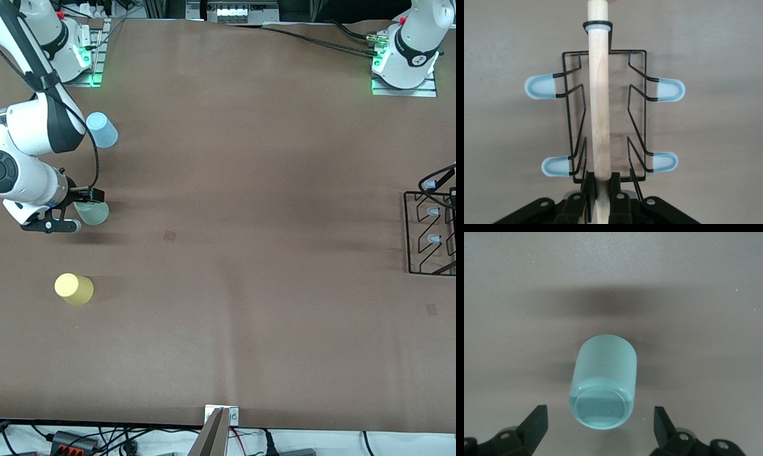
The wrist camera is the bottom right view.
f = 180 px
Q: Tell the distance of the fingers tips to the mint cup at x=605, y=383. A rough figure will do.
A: around 3 cm
